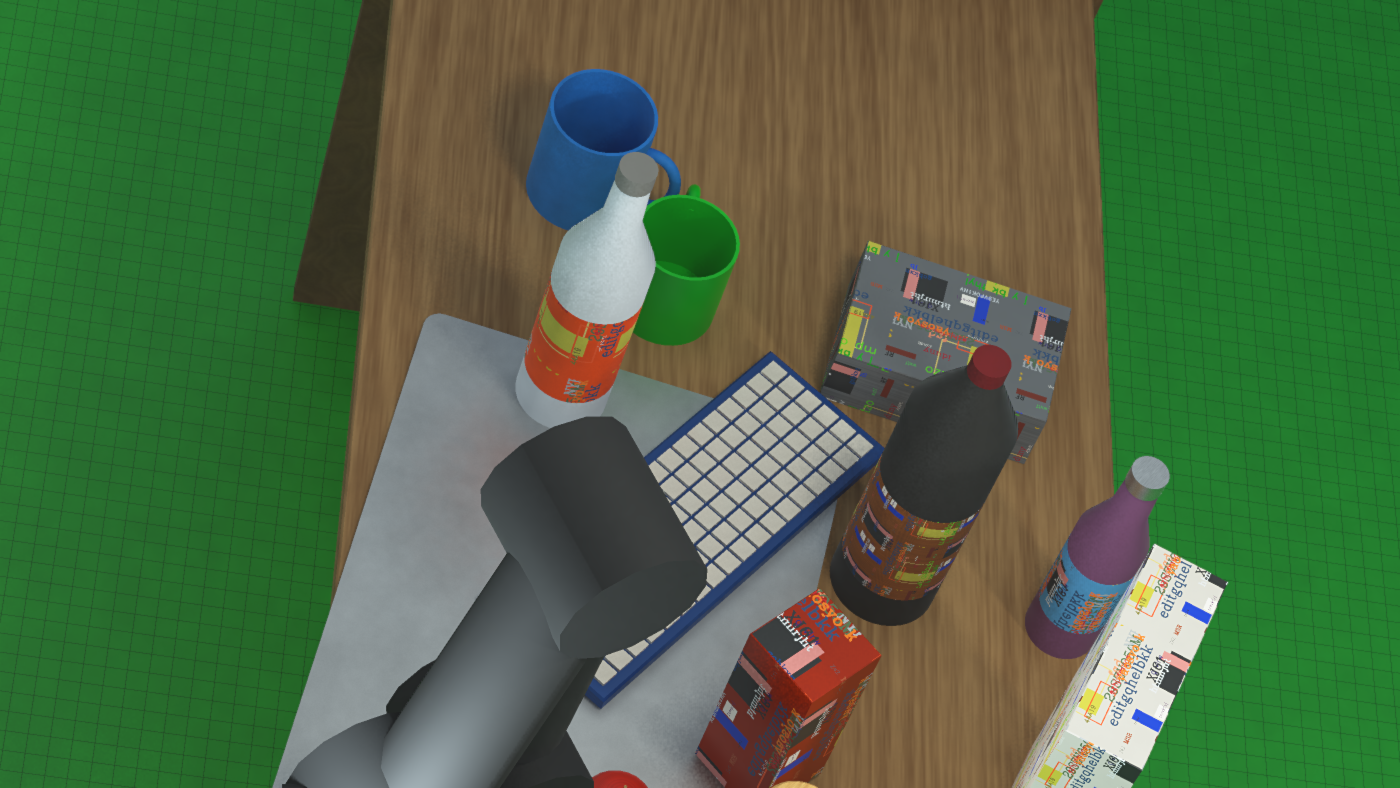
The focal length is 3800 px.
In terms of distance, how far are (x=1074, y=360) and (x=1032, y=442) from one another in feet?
0.43

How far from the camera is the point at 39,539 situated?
12.074 feet

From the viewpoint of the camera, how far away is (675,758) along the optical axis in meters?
2.93

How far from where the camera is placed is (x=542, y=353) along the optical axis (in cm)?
301.6

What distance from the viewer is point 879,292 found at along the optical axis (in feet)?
10.34

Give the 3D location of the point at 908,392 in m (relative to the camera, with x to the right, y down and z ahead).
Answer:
(0.172, -0.001, 3.127)

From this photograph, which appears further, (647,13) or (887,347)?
(647,13)

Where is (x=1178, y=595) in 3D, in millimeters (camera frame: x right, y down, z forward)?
(345, 145, 2737)

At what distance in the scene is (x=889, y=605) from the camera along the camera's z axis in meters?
3.02

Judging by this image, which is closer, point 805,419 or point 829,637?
point 829,637

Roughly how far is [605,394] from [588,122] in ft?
0.92

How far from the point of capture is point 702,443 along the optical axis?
3.08 meters

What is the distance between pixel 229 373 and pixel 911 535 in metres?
1.11

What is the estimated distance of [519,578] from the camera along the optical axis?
2442 mm

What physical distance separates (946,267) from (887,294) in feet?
0.21

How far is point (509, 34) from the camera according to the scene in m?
3.31

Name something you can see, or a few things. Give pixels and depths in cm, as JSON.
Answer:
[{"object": "box", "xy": [938, 332], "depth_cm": 314.2}]

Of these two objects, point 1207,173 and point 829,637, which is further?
point 1207,173
